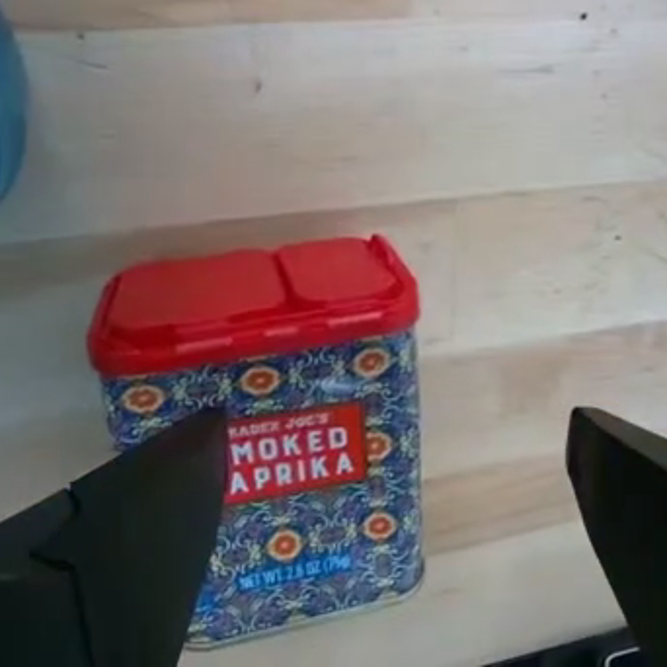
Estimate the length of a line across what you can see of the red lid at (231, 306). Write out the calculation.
Real size ≈ 6.3 cm
Edge pixels: (91, 326), (414, 282)
Size in pixels = √((414 - 91)² + (326 - 282)²) = 326 px
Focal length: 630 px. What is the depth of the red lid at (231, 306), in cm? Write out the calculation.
Distance from the camera = focal length × real size / size in pixels = 630 × 6.3 / 326 = 12.2 cm
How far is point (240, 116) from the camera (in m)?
0.14
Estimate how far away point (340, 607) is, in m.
0.15
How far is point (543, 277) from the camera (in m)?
0.18
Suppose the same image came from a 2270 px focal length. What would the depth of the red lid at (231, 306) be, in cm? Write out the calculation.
Distance from the camera = focal length × real size / size in pixels = 2270 × 6.3 / 326 = 43.9 cm
